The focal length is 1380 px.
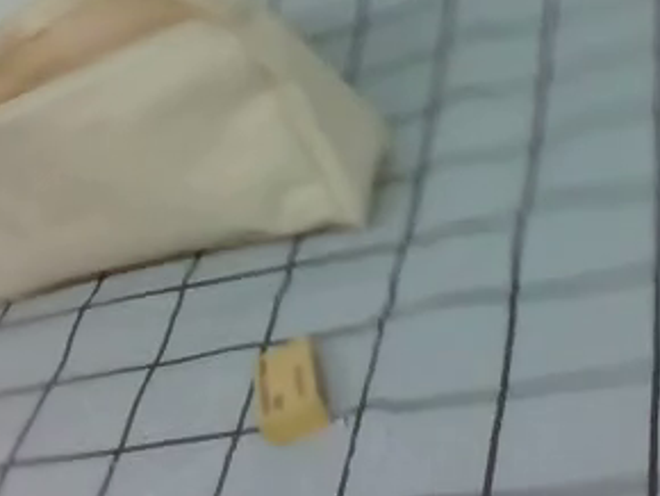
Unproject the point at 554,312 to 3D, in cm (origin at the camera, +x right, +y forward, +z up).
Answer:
(7.2, 44.6, -2.1)

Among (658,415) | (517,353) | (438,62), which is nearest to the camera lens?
(658,415)

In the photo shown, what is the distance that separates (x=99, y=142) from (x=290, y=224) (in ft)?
0.26

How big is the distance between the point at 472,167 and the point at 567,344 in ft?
0.35

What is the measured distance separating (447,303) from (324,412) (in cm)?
5.7

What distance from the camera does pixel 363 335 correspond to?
0.48 meters

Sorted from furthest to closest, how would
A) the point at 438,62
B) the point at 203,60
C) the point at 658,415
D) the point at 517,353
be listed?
the point at 438,62 → the point at 203,60 → the point at 517,353 → the point at 658,415

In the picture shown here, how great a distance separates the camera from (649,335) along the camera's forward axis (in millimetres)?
421

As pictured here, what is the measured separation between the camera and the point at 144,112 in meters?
0.50

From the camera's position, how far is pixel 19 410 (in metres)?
0.54

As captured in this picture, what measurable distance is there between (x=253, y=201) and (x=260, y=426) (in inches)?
3.71

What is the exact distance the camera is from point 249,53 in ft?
1.60

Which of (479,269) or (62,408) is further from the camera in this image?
(62,408)

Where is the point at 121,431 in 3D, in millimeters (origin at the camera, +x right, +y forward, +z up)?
(-75, 505, -66)

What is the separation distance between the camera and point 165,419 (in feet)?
1.64

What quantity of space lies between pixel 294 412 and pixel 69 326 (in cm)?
14.7

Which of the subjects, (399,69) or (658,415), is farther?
(399,69)

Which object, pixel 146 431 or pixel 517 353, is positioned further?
pixel 146 431

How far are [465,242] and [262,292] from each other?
8.4cm

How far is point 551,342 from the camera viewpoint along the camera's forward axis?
438 mm

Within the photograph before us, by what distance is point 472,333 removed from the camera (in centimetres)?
45.7

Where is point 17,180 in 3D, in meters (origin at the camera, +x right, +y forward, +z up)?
(-0.119, 0.529, 0.026)

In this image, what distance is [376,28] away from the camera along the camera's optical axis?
629 mm
